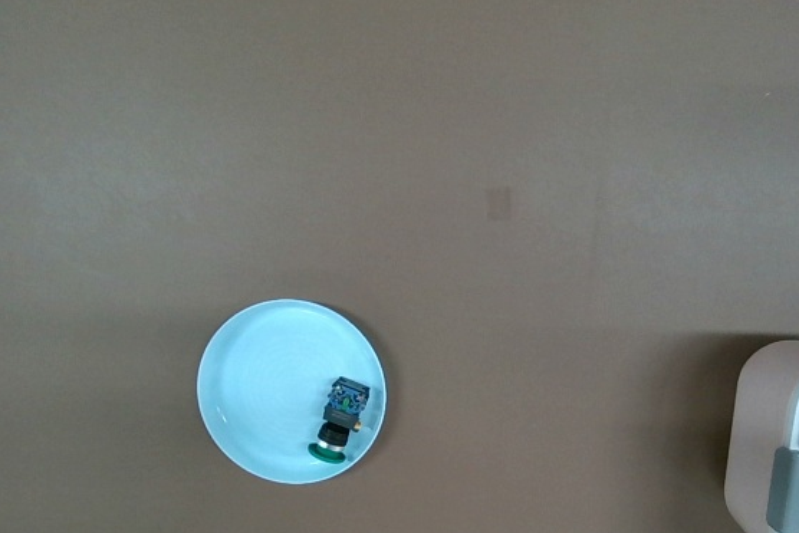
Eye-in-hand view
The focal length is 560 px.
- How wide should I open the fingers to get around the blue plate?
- 18.3 centimetres
